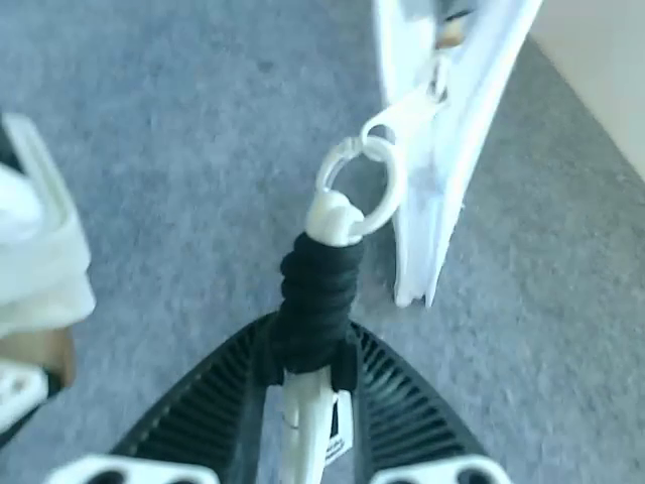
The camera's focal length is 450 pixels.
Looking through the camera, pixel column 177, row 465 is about eight centimetres away.
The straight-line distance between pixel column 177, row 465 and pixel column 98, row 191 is twenty-two centimetres.
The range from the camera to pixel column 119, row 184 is twenty-six centimetres.
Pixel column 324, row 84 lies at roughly thirty-seven centimetres from the camera.
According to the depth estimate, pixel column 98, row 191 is twenty-six centimetres from the camera.
